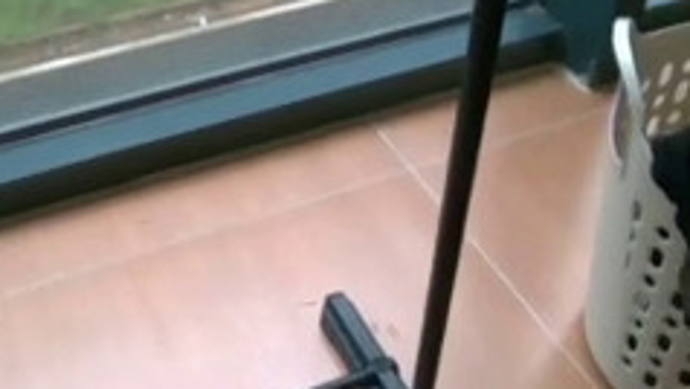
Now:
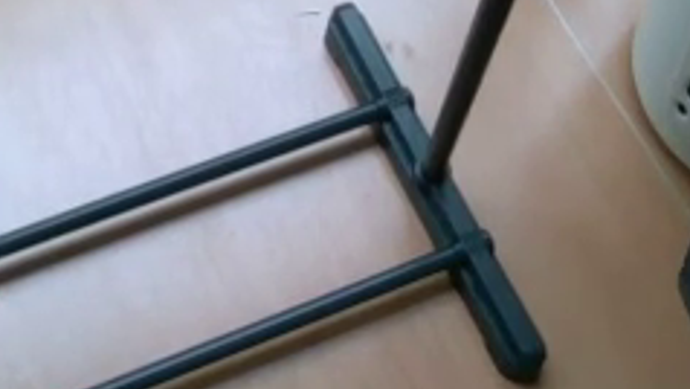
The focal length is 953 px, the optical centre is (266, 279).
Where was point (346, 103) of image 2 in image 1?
[339, 371]
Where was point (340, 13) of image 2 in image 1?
[332, 300]
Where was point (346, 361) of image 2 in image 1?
out of view
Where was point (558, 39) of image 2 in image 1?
[519, 316]
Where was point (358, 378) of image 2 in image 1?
out of view
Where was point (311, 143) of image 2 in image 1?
out of view
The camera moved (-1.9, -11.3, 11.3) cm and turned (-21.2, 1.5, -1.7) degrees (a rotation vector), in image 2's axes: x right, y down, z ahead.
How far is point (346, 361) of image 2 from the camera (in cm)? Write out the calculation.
Same point in image 1: out of view, so can't triangulate
Estimated depth ≈ 82.0 cm
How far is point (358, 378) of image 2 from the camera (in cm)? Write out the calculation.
Same point in image 1: out of view, so can't triangulate
Estimated depth ≈ 81.5 cm
